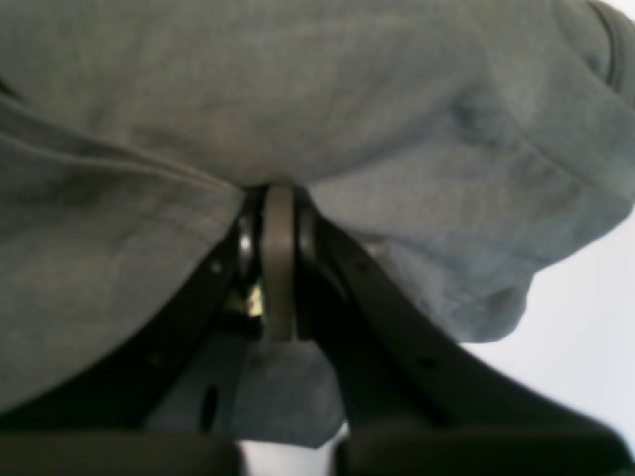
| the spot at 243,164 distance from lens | 11 cm. |
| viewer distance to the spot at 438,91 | 11 cm. |
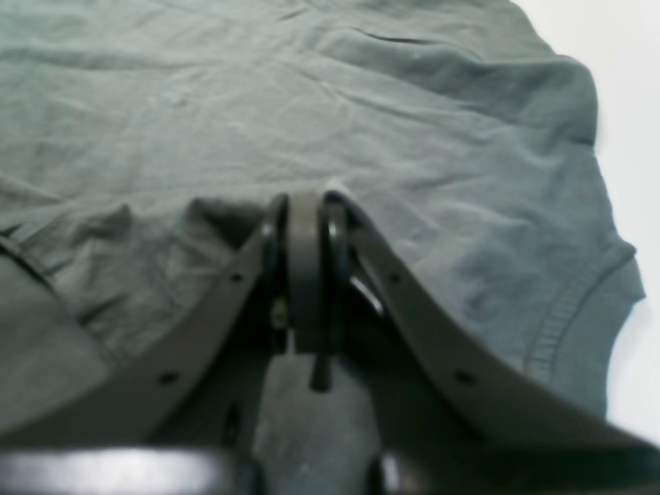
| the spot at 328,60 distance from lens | 24 cm. |
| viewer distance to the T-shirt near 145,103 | 21 cm. |
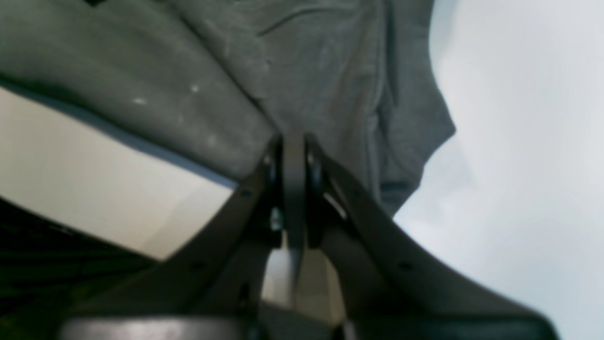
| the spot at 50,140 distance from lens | 13 cm. |
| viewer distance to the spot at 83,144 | 13 cm. |
